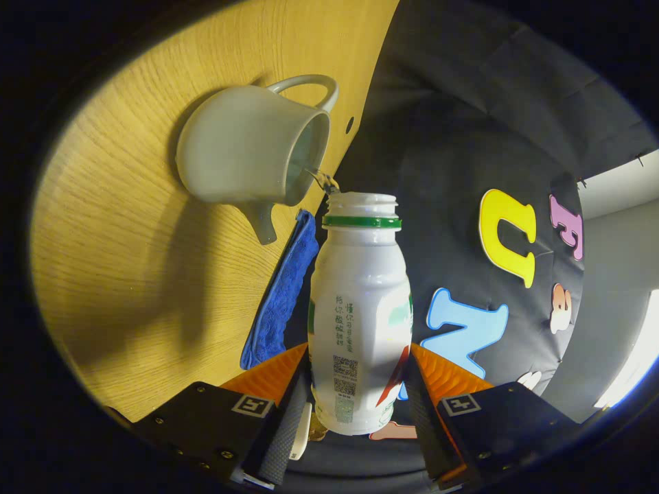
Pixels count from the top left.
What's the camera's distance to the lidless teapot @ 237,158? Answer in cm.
8.4 cm
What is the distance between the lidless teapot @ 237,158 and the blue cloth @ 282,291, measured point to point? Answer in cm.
31.6 cm
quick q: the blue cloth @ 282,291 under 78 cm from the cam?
yes
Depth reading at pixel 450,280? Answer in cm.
48.1 cm
